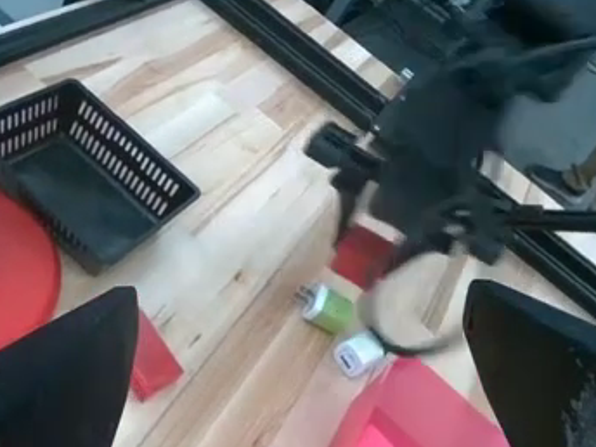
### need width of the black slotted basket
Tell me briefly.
Around 6.1 in, I'd say.

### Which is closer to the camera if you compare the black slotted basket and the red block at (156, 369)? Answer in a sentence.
The red block sits closer.

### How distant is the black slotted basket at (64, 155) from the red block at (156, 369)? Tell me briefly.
Somewhere around 8.5 in.

